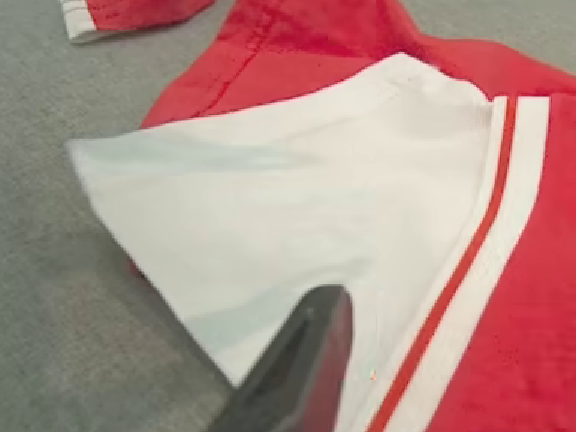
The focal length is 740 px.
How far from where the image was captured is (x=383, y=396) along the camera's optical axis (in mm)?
168

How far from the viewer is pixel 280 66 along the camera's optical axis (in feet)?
1.001

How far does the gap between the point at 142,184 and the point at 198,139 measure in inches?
0.90

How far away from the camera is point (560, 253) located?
19.2cm

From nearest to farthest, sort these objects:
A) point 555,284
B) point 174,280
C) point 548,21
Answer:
point 555,284, point 174,280, point 548,21

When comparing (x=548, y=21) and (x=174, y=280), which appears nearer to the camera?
(x=174, y=280)

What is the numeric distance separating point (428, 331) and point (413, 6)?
0.778 ft

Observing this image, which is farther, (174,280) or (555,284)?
(174,280)

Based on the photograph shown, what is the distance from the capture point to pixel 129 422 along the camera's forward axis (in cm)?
19.3

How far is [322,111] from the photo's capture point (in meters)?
0.245

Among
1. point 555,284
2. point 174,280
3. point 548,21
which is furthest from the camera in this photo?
point 548,21

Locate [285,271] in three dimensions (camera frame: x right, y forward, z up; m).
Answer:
(0.000, 0.205, -0.015)

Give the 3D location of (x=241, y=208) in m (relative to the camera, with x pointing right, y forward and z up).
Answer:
(-0.012, 0.220, 0.002)

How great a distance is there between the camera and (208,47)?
313 millimetres

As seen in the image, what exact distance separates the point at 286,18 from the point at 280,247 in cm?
13.6

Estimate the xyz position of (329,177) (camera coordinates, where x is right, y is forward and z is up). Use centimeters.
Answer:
(1.3, 22.6, 1.2)

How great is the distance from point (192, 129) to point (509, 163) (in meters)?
0.097

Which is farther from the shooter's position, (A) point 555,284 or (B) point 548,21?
(B) point 548,21

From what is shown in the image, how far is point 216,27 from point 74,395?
198mm

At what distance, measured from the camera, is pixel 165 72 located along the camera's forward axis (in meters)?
0.319

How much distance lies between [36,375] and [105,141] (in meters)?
0.069

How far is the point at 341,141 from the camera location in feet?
0.780

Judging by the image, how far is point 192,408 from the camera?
0.193 m
